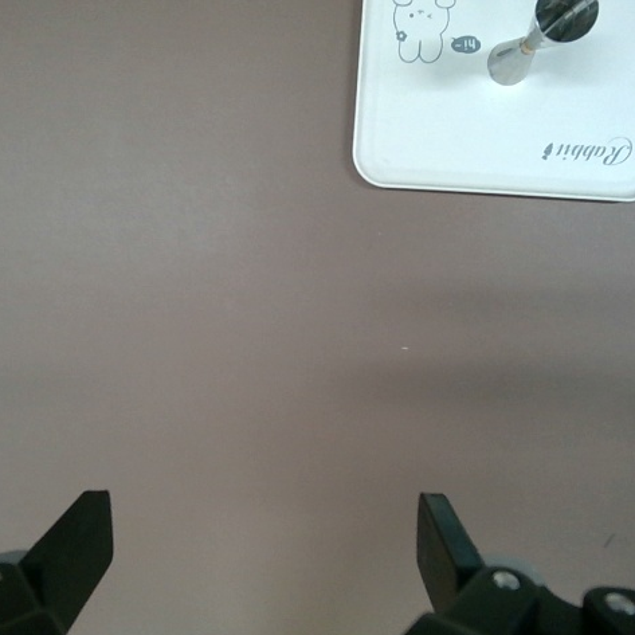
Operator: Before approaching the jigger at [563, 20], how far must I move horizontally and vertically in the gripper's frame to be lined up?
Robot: right by 21.2 centimeters, up by 27.5 centimeters
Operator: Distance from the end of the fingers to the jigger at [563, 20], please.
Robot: about 42.9 centimeters
